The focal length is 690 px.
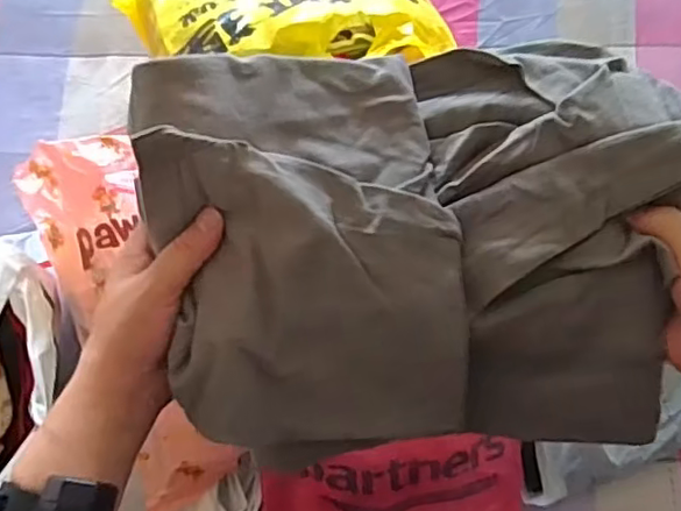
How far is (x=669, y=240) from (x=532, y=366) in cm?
11.2

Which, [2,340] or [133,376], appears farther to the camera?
[2,340]

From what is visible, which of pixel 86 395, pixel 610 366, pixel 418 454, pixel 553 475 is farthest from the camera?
pixel 553 475

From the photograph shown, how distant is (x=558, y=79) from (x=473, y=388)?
193 mm

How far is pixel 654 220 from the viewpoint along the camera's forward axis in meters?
0.375

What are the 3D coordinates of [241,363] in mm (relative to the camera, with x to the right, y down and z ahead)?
(-55, 61, 389)

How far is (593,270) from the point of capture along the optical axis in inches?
15.24

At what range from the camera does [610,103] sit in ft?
1.262

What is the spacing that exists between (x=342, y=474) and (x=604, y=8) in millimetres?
830

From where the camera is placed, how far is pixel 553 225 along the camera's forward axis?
1.265 feet

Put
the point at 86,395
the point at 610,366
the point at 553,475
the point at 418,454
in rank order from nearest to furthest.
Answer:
the point at 86,395 → the point at 610,366 → the point at 418,454 → the point at 553,475

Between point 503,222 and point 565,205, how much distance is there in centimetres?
3.6

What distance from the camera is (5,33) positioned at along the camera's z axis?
106.9 centimetres

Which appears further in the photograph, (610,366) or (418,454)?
(418,454)

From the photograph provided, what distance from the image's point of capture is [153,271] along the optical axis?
1.276ft

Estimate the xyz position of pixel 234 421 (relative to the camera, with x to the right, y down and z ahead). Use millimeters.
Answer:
(-61, 98, 403)

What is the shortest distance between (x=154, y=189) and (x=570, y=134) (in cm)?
23.5

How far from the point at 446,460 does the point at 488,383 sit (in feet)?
1.162

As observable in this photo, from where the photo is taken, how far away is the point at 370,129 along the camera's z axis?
41.4cm

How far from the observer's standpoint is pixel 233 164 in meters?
0.376

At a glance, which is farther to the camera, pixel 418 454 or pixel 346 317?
pixel 418 454

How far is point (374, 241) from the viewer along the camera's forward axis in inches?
15.24

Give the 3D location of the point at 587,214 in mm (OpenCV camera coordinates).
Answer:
(141, -23, 382)
